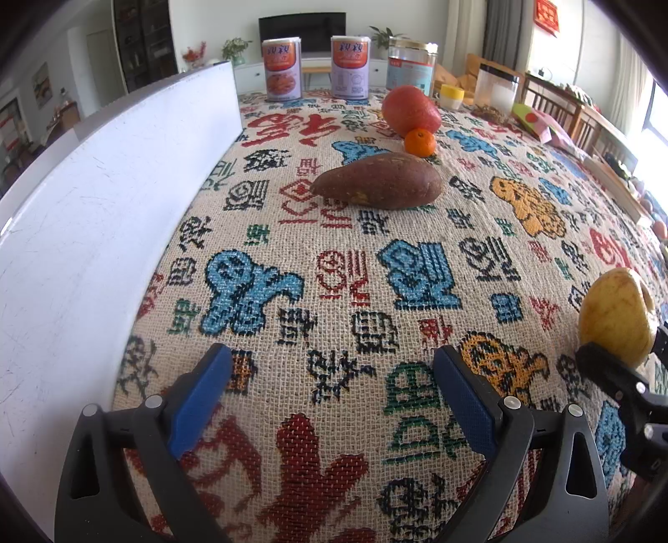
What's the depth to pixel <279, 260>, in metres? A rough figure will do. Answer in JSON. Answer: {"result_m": 0.15}
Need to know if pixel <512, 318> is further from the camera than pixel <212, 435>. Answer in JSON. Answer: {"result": true}
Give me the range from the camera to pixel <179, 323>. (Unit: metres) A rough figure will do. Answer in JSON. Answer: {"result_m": 0.12}
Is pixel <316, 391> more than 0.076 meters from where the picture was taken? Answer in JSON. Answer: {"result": true}
